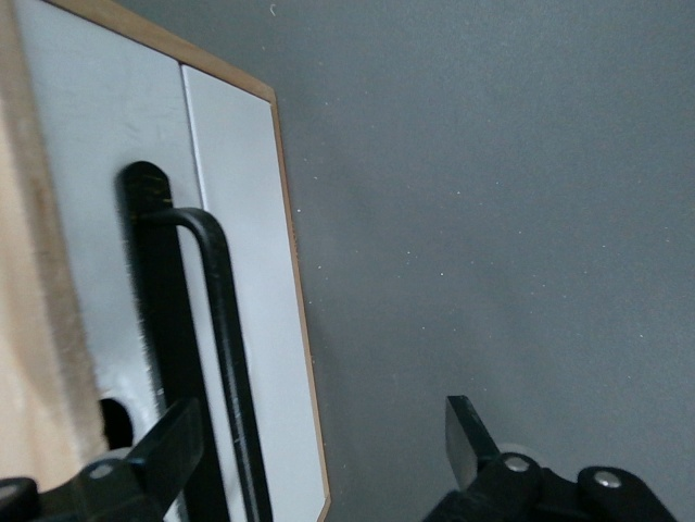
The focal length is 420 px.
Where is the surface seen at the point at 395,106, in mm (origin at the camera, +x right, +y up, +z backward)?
(32, 113, -298)

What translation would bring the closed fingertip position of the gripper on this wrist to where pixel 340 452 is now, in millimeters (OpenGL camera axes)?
(1, -97, -194)

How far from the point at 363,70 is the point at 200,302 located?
20.2cm

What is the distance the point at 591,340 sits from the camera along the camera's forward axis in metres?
0.29

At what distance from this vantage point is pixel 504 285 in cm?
30.0

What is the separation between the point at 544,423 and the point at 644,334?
93 mm

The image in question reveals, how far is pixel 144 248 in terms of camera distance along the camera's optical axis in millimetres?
175

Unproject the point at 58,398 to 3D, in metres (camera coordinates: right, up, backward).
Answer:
(-0.097, -0.044, -0.139)

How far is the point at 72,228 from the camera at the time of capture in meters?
0.14

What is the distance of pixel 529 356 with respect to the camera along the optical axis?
0.996ft

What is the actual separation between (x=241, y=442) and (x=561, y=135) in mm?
263

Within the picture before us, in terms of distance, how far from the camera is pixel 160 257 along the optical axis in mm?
182

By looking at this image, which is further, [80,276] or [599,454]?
[599,454]

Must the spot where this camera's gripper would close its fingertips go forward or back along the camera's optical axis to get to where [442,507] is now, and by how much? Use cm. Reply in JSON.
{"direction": "back", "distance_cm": 8.0}

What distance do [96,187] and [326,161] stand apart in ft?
0.61

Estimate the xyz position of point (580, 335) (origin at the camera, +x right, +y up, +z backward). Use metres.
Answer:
(0.161, -0.049, -0.292)

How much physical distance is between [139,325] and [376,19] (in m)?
0.25

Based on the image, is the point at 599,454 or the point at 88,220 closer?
the point at 88,220

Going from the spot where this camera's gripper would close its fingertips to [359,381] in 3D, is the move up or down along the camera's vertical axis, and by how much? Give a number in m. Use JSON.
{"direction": "down", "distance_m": 0.031}

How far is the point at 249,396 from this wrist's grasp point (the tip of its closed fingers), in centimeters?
4.1

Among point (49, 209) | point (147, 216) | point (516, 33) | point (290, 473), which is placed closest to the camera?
point (49, 209)

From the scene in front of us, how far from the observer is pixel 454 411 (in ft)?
0.45

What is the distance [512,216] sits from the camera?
291 millimetres

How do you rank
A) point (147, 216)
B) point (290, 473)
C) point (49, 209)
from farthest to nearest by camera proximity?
point (290, 473) → point (147, 216) → point (49, 209)

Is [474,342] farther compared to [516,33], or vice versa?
[474,342]

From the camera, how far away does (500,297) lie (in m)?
0.30

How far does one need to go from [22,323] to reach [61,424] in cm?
3.6
